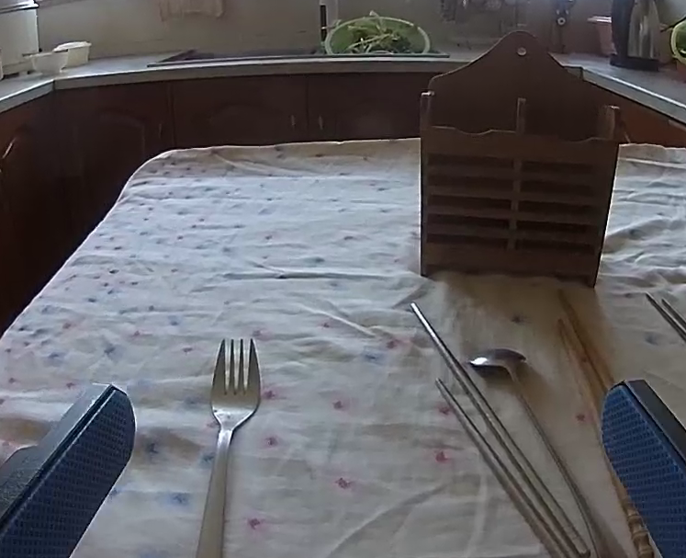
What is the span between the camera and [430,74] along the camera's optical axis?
4.418 feet

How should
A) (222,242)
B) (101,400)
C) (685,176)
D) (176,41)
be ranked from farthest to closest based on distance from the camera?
(176,41) > (685,176) > (222,242) > (101,400)

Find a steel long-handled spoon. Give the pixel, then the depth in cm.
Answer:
(544, 447), 27.0 cm

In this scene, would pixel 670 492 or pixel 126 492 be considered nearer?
pixel 670 492

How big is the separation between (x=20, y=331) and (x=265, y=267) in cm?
20.0

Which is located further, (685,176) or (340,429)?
(685,176)

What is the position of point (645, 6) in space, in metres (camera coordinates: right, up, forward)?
(0.839, 0.736, 1.276)

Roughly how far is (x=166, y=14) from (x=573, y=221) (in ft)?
5.880

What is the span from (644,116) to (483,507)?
3.440ft

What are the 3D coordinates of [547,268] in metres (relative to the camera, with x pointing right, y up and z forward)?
(0.159, 0.006, 0.421)

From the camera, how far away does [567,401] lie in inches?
11.83

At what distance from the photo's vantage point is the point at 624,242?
479 mm

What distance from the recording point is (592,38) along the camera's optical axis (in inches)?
65.32

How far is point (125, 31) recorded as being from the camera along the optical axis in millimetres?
1787

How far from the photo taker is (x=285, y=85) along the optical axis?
136.0cm

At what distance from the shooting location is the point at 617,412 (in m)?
0.102

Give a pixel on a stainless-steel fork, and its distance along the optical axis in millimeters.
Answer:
[219,483], 252 millimeters

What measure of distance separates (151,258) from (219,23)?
1.581 m

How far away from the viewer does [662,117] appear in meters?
0.945
